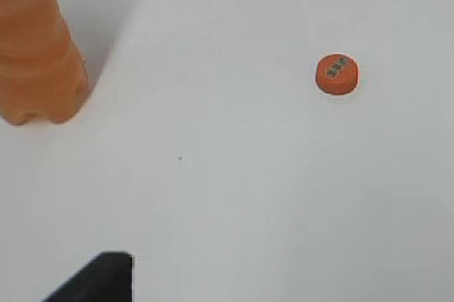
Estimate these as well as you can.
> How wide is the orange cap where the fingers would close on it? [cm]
2.8 cm
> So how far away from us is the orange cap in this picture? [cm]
43.8 cm
